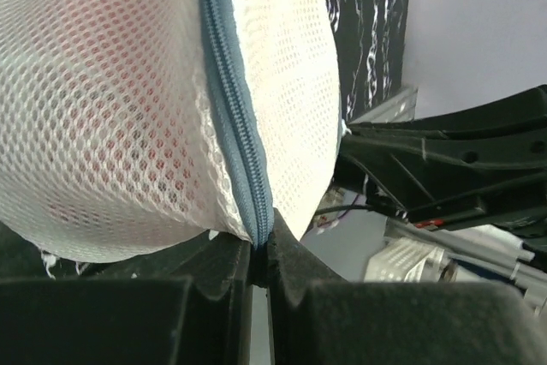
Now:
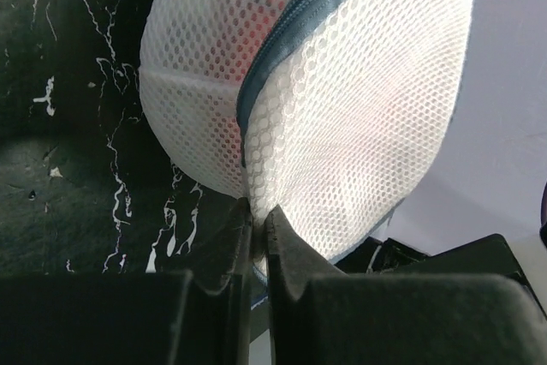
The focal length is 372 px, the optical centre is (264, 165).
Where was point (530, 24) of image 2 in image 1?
out of view
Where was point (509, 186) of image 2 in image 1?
[527, 67]
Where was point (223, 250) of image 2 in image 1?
on the gripper
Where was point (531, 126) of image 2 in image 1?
out of view
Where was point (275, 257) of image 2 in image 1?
on the gripper
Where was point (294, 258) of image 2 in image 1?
on the gripper
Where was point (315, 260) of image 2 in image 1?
on the gripper
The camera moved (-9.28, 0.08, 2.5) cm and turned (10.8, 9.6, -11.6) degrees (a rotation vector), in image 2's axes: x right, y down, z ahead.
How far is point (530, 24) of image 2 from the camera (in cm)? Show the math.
Match in image 1: out of view, so can't triangulate
Estimated depth: about 56.8 cm
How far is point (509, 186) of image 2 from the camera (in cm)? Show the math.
Match in image 1: (527, 67)
Lens distortion: small
Without the rotation = (527, 67) rotated by (-10.8, -9.6, 11.6) degrees = (445, 187)
Shift in x = 445 - 509 = -64 px
Pixels from centre = 445 - 264 = 181 px
Depth = (focal length * move right - pixels from centre * move ahead) / shift = (372 * (-9.28) - 181 * 2.5) / (-64) = (-3452.16 - 452.5) / (-64) = -3904.66 / (-64) = 61.0 cm
